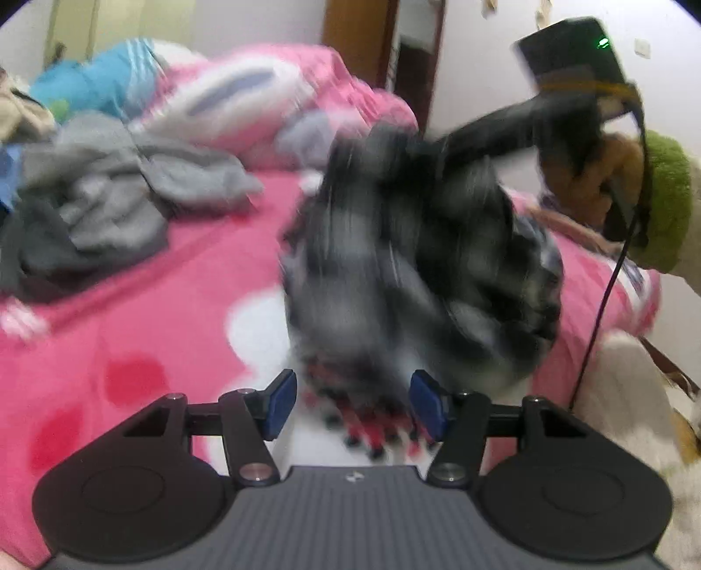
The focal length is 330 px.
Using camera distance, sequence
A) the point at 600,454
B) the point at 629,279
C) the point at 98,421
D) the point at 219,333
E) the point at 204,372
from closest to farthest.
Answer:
the point at 600,454 < the point at 98,421 < the point at 204,372 < the point at 219,333 < the point at 629,279

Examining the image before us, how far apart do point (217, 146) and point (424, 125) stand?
6.608ft

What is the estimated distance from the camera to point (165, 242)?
33.6 cm

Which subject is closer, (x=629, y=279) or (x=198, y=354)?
(x=198, y=354)

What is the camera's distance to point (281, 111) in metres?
0.605

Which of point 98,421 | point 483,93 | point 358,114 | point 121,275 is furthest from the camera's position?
point 483,93

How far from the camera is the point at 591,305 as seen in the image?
0.328 meters

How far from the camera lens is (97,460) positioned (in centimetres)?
5.0

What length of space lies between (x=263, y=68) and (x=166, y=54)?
28.2 cm

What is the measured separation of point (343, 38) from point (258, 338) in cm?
272.3

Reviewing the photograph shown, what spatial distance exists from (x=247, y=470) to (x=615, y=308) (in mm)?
498

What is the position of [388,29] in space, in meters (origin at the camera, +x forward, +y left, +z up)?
(2.227, -0.324, 2.484)

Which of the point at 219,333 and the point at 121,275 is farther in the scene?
the point at 121,275

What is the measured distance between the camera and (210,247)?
13.53 inches

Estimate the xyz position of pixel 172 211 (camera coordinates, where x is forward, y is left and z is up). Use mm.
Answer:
(410, 260, 129)

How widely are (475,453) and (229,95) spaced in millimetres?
679

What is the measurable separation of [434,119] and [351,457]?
2.399 meters

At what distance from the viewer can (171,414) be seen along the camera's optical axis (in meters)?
0.078

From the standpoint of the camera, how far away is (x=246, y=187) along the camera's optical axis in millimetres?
419

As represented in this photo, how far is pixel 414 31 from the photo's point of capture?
7.432ft

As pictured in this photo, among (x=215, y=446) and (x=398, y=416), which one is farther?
(x=398, y=416)

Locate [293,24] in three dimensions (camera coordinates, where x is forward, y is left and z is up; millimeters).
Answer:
(1937, 488, 2249)

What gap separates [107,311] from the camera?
8.83 inches
